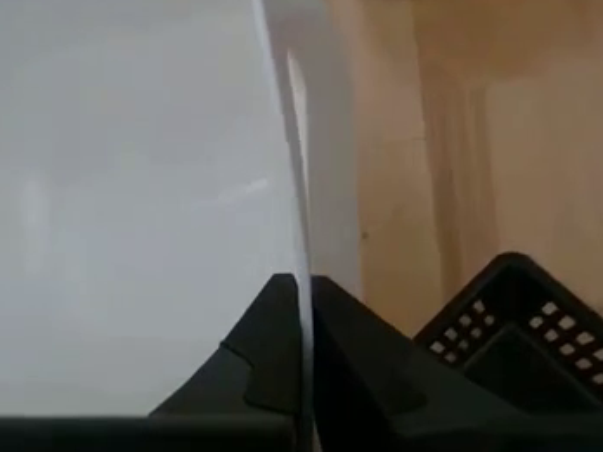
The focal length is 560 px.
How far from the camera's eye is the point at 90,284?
178 mm

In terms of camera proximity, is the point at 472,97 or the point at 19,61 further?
the point at 472,97

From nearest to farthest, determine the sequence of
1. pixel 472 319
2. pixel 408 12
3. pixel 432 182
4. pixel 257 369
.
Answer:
1. pixel 257 369
2. pixel 472 319
3. pixel 432 182
4. pixel 408 12

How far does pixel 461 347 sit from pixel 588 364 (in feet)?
0.144

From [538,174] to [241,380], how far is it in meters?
0.216

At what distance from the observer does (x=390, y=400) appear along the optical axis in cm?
6.4

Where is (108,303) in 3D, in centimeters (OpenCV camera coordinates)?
(-6.3, 2.5, 17.7)

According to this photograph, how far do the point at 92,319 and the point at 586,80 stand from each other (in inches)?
8.83

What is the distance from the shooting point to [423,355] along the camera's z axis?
75 mm

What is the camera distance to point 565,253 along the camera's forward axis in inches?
9.42

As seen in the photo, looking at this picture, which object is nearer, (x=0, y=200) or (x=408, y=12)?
(x=0, y=200)

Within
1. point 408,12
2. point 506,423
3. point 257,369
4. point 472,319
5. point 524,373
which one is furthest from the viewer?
point 408,12

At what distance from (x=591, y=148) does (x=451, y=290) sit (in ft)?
0.273

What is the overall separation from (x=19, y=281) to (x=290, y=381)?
14.8 centimetres

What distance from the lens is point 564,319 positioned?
207 millimetres

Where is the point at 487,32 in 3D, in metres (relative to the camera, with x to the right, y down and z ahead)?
(0.087, -0.091, 0.270)

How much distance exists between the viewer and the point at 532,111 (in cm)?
25.6

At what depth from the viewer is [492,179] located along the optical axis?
25.5 centimetres

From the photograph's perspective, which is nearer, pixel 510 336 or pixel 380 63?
pixel 510 336

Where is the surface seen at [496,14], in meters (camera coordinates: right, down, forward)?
(0.091, -0.100, 0.270)

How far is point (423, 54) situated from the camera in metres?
0.277

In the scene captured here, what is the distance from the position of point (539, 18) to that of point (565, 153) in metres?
0.066

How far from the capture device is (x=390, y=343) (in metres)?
0.078
